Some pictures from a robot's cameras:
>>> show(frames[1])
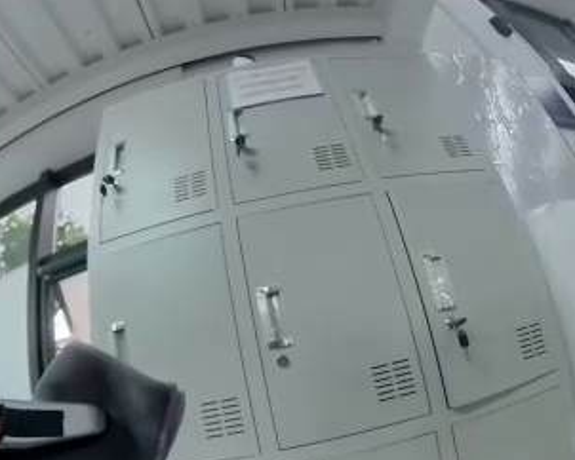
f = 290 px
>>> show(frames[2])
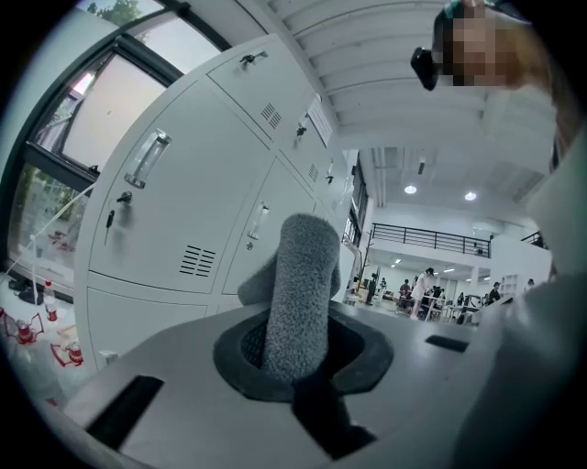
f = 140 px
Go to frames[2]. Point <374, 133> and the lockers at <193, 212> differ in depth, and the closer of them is the lockers at <193, 212>.
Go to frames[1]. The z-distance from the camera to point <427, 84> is 0.731 m.
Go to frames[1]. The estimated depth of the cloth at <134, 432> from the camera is 0.157 m.
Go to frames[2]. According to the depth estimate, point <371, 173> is 4.313 m from the camera.
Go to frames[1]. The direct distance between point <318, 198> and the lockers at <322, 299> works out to 0.197 m.
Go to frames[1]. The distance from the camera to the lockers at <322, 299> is 0.467 m.
